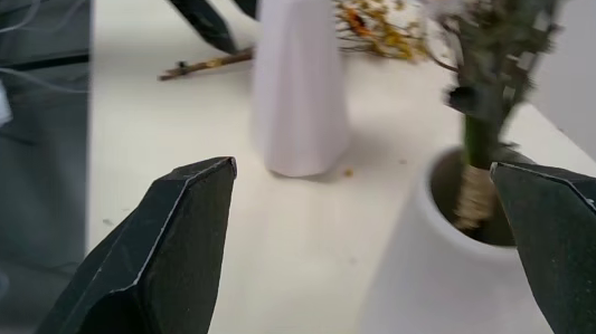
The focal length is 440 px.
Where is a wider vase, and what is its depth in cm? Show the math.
Position in the image: (302, 131)
Endpoints: (254, 76), (341, 72)
Apparent span = √((341 − 254)² + (76 − 72)²) = 87 px
Actual span ≈ 6.1 cm
Distance = focal length × actual span / apparent span = 440 × 6.1 / 87 = 30.9 cm
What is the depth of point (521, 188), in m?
0.09
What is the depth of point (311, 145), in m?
0.32
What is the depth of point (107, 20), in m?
0.53
